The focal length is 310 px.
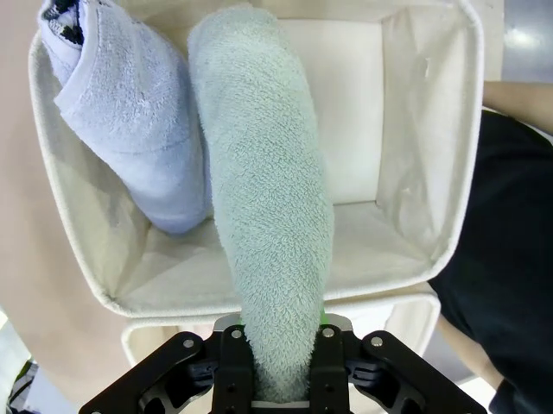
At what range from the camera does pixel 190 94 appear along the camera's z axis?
0.651ft

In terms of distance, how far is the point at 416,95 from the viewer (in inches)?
9.17

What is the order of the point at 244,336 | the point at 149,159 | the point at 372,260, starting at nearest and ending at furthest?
the point at 244,336 → the point at 149,159 → the point at 372,260

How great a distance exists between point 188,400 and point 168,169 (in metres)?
0.153

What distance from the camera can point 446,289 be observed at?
377mm

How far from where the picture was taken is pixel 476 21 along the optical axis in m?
0.144

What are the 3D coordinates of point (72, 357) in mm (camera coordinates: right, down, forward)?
(-355, 249, 420)

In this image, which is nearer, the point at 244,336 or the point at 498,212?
the point at 244,336

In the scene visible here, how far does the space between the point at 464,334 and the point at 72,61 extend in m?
0.530

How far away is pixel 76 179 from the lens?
0.183 m

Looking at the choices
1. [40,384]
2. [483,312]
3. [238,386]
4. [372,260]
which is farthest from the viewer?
[40,384]

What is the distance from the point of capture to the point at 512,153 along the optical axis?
1.010ft

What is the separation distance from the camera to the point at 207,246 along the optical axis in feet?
0.940

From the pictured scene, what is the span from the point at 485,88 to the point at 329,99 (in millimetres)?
283

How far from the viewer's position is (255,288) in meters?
0.105

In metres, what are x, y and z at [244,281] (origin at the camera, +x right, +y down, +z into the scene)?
(-0.012, 0.024, 0.110)

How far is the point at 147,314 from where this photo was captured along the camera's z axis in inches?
8.41

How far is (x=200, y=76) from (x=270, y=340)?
0.130 m

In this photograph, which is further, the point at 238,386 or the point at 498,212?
the point at 498,212

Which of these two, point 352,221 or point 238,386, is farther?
point 352,221

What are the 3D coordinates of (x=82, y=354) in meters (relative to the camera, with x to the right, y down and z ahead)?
(-0.327, 0.237, 0.418)

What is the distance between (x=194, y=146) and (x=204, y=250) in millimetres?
103

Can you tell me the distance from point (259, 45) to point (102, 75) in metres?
0.076
